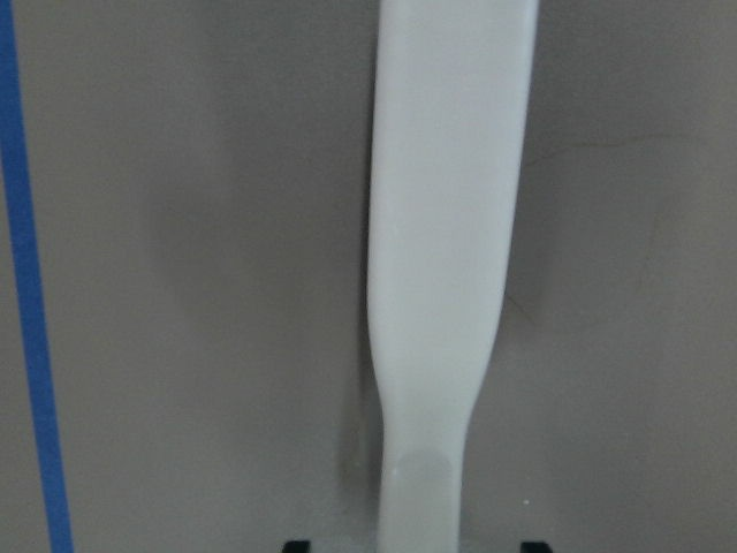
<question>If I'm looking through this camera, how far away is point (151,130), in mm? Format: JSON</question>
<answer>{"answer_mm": 191}</answer>
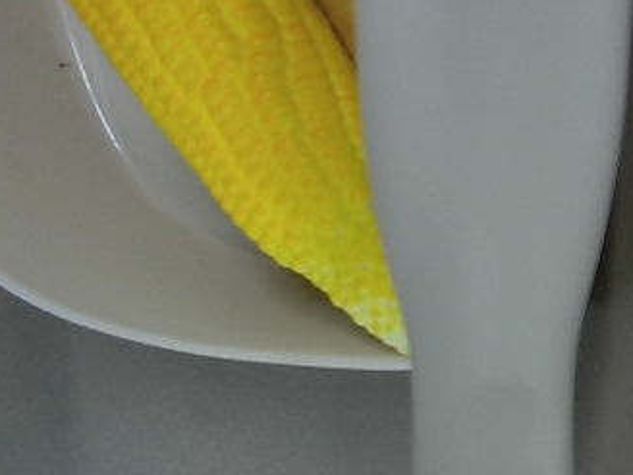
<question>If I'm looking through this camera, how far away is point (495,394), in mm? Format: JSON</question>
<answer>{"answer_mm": 117}</answer>
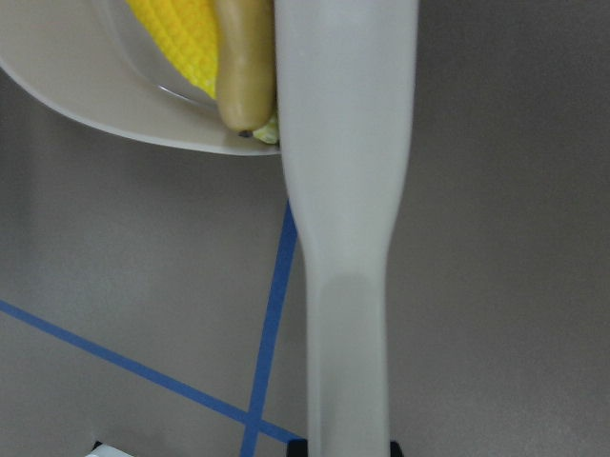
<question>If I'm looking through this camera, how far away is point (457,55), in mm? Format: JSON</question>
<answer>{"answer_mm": 203}</answer>
